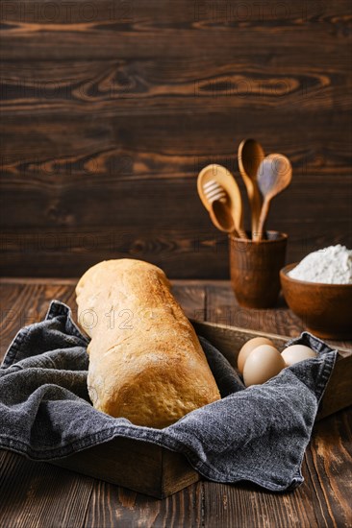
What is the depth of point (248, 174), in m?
1.68
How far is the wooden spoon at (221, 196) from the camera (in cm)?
168.4
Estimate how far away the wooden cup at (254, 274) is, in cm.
167.5
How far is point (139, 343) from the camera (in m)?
1.02
